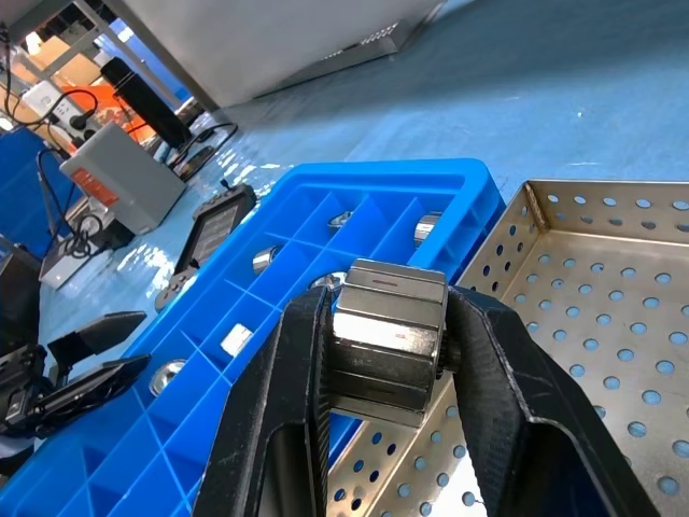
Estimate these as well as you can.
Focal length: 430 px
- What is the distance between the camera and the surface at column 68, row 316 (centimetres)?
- 72.4cm or so.
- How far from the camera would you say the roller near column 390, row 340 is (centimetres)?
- Around 8.3cm.
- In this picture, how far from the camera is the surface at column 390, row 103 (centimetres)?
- Somewhere near 50.4cm.
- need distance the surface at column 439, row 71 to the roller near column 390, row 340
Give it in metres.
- About 0.472m, straight-line.
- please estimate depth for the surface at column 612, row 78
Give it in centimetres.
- It's roughly 29.6cm from the lens.
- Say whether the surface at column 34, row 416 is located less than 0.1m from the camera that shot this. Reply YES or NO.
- NO
